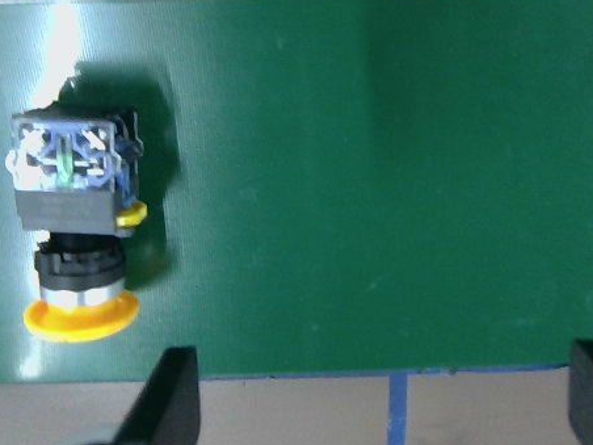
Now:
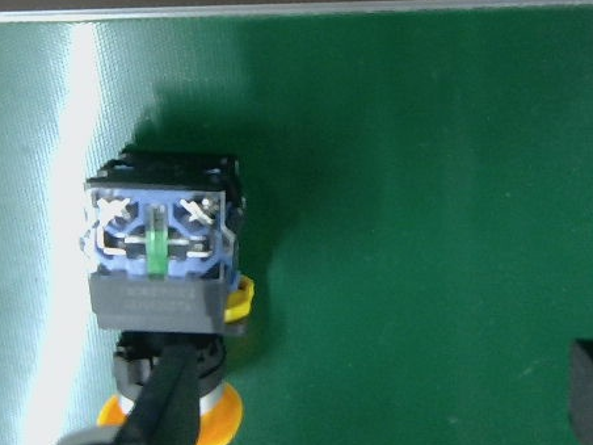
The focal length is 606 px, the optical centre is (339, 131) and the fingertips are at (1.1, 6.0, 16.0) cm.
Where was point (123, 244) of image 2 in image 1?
[41, 165]
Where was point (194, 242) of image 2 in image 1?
[93, 164]
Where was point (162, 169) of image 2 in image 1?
[71, 111]
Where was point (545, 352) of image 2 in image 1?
[385, 270]
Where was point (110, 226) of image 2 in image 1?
[31, 150]
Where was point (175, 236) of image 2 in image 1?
[78, 159]
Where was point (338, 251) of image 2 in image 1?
[217, 187]
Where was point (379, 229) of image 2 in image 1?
[248, 168]
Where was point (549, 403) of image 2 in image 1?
[391, 314]
